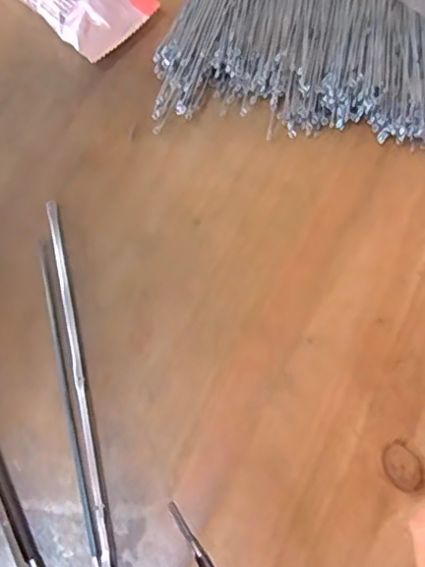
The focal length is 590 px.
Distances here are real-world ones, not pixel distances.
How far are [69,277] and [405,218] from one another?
16.7 cm

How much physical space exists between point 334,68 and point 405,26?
0.045 m

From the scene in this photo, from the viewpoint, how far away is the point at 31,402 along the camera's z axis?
0.869ft

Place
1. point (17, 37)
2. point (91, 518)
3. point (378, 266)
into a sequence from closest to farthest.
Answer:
1. point (91, 518)
2. point (378, 266)
3. point (17, 37)

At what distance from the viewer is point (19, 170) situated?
0.301 m

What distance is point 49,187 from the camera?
298mm

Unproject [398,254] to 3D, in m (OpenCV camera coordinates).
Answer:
(0.090, -0.014, 0.285)

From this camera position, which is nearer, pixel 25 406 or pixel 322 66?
pixel 25 406

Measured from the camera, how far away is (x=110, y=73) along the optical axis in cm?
32.6

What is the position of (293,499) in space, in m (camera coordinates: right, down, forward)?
(0.034, 0.090, 0.249)

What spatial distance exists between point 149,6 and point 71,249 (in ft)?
0.479

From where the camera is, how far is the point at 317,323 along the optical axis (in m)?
0.276

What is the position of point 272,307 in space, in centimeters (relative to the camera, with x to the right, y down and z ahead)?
(2.8, 1.1, 28.0)

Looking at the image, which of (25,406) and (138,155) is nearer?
(25,406)

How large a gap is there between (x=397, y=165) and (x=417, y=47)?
0.063 metres

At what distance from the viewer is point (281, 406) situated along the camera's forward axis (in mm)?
262

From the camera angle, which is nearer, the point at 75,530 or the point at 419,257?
the point at 75,530

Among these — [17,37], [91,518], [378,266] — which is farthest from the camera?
[17,37]

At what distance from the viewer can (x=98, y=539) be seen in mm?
243

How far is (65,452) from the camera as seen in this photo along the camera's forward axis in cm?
25.7

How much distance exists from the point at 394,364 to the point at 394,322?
1.9cm

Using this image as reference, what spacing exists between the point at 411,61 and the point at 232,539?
0.806ft

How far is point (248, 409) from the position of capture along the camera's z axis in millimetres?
261
